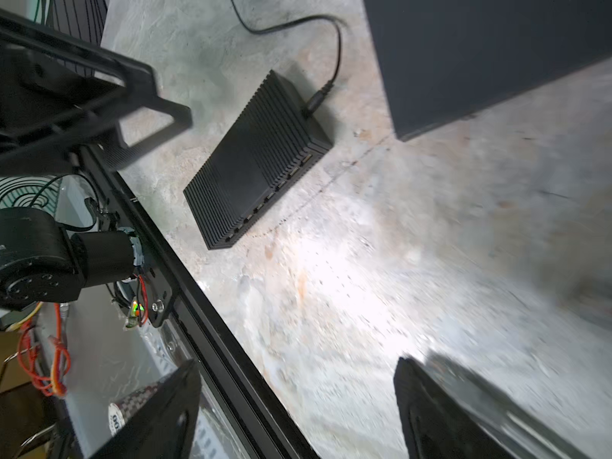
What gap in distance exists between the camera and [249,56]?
235mm

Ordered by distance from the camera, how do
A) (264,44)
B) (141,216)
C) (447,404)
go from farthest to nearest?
1. (141,216)
2. (264,44)
3. (447,404)

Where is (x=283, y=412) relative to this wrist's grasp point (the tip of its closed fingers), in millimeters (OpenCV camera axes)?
(-17, 109, 145)

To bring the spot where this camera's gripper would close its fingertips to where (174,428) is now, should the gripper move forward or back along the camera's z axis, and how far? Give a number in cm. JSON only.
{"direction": "back", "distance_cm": 1.7}

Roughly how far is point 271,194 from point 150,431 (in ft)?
0.54

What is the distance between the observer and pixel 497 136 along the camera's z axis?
148 mm

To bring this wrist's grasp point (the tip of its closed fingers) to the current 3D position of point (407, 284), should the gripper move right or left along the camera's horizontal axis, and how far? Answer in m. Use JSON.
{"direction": "right", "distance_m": 0.072}

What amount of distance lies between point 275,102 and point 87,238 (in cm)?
27.1

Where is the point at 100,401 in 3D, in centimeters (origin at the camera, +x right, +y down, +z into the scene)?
(-36.1, 28.2, 44.4)

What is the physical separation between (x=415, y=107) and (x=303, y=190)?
0.10m

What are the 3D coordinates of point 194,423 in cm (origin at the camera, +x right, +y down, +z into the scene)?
(-4.0, 6.5, 9.2)

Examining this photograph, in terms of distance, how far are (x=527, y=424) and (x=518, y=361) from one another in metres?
0.03

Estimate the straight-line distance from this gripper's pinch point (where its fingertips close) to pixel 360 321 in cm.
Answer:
11.0

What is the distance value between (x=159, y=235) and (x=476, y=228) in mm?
338

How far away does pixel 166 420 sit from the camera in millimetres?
72

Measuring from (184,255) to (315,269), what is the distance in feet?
0.58

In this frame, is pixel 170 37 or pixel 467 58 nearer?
pixel 467 58

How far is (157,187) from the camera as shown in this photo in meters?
0.32

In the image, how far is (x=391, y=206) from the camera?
179 mm

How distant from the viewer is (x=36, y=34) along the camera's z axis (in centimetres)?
10.3

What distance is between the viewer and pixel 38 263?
231 millimetres

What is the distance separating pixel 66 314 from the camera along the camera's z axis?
0.50 m

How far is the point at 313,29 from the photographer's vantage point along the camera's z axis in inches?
7.94

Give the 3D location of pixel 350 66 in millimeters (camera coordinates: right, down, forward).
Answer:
(32, -112, 188)

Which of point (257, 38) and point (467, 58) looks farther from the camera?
point (257, 38)

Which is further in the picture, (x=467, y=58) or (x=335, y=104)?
(x=335, y=104)

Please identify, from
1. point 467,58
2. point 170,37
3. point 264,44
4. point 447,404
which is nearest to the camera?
point 447,404
